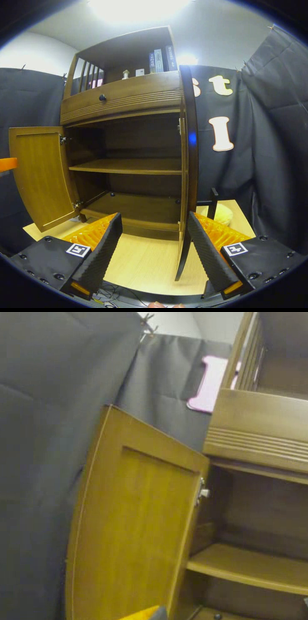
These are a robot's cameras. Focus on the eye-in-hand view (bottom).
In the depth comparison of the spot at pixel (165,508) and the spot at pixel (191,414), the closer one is the spot at pixel (165,508).
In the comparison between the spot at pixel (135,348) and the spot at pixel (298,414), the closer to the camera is the spot at pixel (298,414).
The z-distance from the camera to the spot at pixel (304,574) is 18.6 inches.
